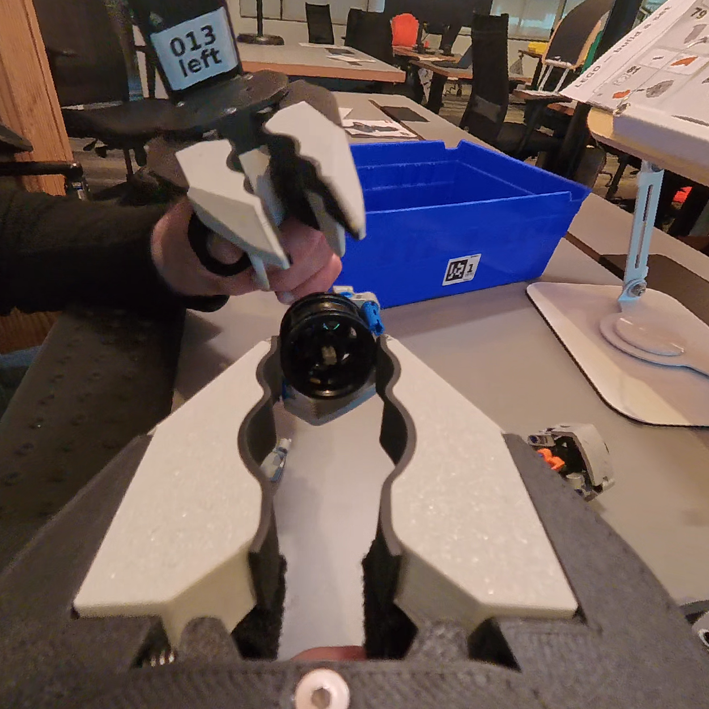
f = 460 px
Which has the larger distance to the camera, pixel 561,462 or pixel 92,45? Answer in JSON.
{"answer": "pixel 92,45"}
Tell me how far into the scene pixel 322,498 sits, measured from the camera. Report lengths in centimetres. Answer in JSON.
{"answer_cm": 27.1}
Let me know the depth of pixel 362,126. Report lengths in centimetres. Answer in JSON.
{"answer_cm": 123.7}
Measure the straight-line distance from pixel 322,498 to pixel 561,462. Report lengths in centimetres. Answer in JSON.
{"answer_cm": 14.7}
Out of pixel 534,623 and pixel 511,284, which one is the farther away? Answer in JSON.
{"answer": "pixel 511,284"}
